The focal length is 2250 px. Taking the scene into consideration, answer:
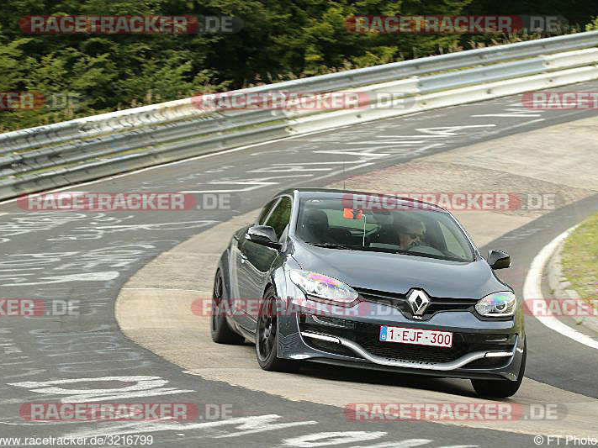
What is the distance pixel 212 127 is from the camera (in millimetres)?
44719

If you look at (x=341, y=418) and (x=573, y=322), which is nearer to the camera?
(x=341, y=418)

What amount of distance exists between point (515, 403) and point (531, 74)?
38.0m

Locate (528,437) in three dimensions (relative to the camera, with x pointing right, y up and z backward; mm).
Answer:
(1316, -1224, -12914)

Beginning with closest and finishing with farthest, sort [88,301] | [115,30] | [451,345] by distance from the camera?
[451,345]
[88,301]
[115,30]

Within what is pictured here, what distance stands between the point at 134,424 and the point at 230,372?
12.7ft

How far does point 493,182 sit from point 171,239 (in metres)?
8.32

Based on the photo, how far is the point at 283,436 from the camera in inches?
481

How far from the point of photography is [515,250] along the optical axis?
3127 cm

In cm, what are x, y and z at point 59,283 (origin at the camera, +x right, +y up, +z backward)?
(-274, -68, -2578)

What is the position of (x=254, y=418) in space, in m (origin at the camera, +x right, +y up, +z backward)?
(-0.26, -1.13, -13.09)

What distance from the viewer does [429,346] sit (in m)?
16.3

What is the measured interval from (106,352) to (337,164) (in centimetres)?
2338

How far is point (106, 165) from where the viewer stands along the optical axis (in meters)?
40.6

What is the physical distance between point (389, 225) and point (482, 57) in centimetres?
3347

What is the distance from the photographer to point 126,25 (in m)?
59.1

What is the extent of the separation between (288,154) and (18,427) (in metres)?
31.4

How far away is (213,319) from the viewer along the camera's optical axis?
21.5m

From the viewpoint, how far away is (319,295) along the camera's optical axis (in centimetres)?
1653

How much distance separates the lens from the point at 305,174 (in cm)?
3987

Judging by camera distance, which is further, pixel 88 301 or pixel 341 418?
pixel 88 301

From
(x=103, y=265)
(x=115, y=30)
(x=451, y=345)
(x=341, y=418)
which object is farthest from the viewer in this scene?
(x=115, y=30)

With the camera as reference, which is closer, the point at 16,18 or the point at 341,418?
the point at 341,418
